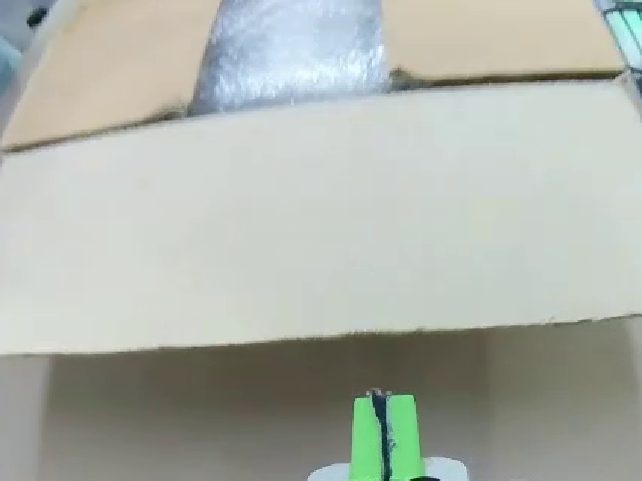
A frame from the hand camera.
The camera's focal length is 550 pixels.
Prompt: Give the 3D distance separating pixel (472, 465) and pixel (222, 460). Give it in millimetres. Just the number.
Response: 133

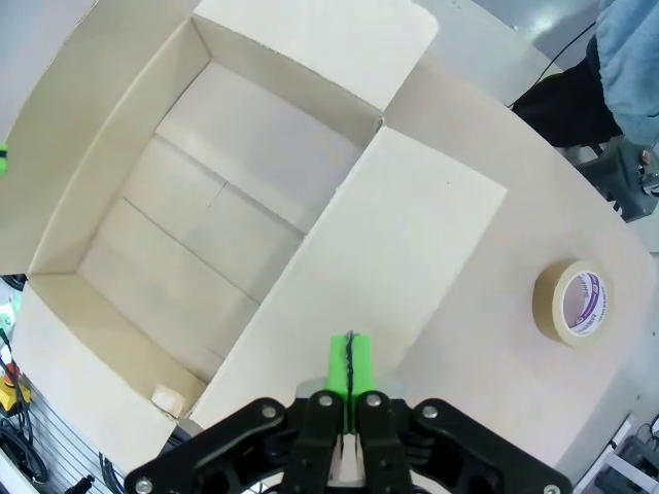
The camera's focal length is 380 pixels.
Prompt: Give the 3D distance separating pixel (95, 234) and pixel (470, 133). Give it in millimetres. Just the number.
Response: 506

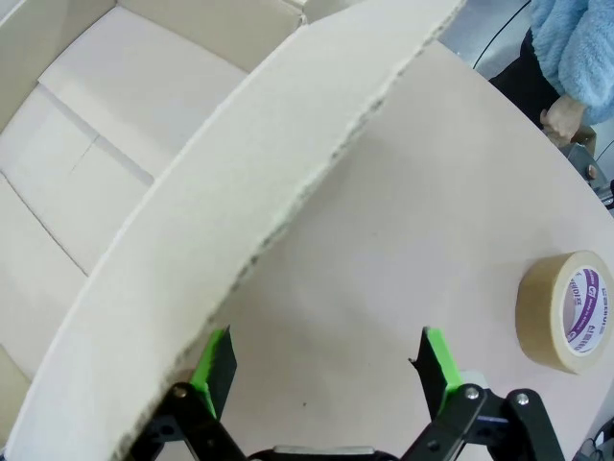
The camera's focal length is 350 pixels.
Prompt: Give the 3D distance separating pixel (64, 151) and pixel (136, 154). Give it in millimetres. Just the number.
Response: 81

